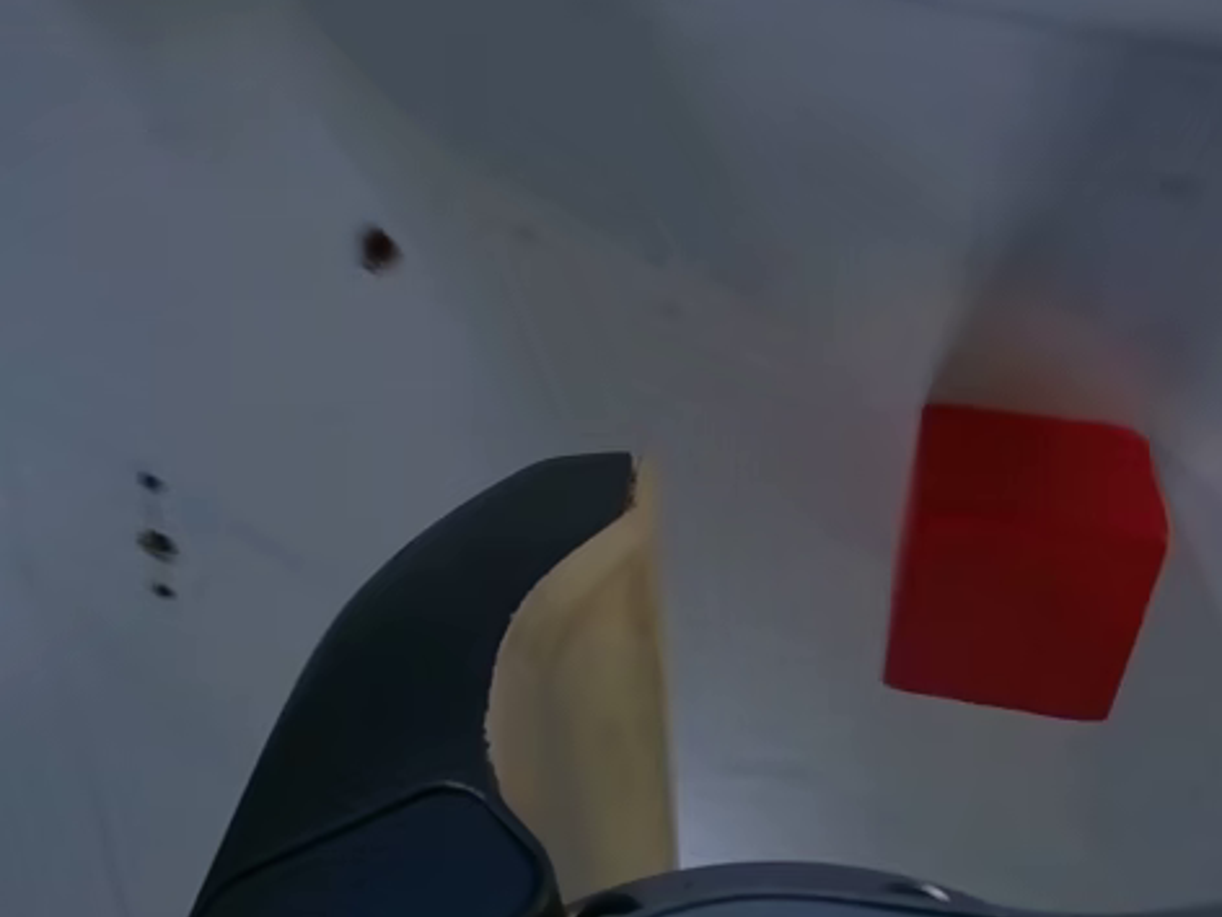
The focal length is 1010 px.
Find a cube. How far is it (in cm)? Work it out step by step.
Location: (1034, 540)
Edges: (901, 540), (1154, 582)
Size in pixels = √((1154 - 901)² + (582 - 540)²) = 256 px
True size ≈ 4.0 cm
Distance = focal length × true size / size in pixels = 1010 × 4.0 / 256 = 15.8 cm
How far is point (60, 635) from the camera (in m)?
0.318
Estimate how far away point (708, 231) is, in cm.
19.4
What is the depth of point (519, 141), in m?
0.195
